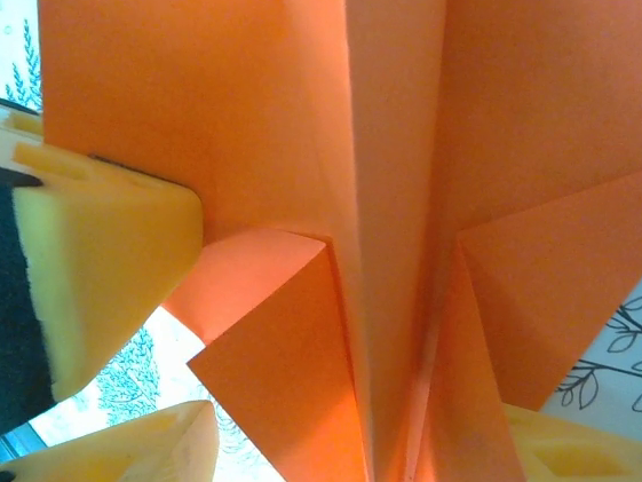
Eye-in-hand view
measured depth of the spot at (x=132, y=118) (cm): 8.2
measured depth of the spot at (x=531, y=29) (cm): 7.9
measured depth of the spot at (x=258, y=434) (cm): 9.0
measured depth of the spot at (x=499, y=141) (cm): 8.4
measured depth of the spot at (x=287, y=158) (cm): 8.9
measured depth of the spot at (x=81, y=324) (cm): 6.5
